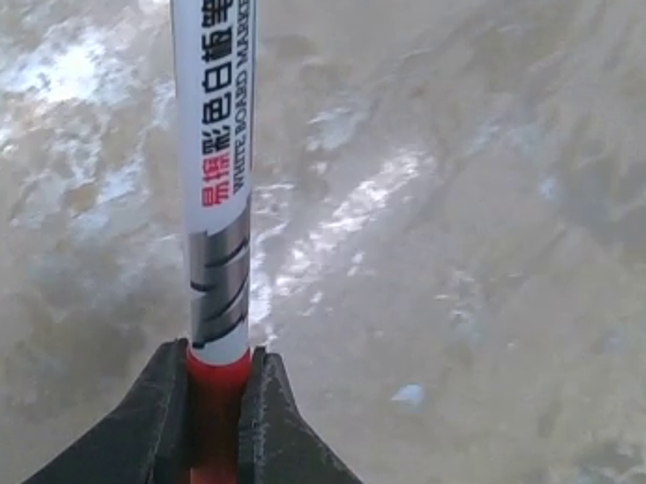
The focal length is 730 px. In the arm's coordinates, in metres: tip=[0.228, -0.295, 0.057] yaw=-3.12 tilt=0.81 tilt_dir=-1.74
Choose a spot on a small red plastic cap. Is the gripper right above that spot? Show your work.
Small red plastic cap: pixel (215, 384)
Spot straight below the gripper: (221, 359)
Offset right in the picture ≈ -0.005 m
Offset up in the picture ≈ 0.001 m
Picture right, in the arm's axes = (cos(yaw), sin(yaw)) = (cos(-3.12), sin(-3.12)) = (-1.000, -0.022)
Picture up, in the arm's axes = (-sin(yaw), cos(yaw)) = (0.022, -1.000)
Move = offset right × picture right + offset up × picture up = -0.005 × (-1.000, -0.022) + 0.001 × (0.022, -1.000) = (0.005, -0.001) m
Goal = tip + move = (0.228, -0.295) + (0.005, -0.001) = (0.233, -0.296) m
Length of the move = √(0.005² + (-0.001)²) = 0.005 m
Lined up (within 0.02 m)? 0.005 < 0.02, so yes
